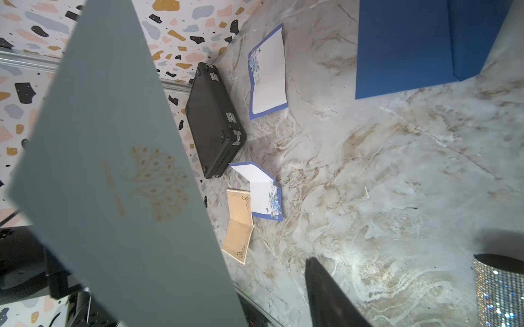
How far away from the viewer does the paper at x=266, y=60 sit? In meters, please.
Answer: roughly 0.433 meters
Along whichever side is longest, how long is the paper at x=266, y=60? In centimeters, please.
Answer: roughly 16.7 centimeters
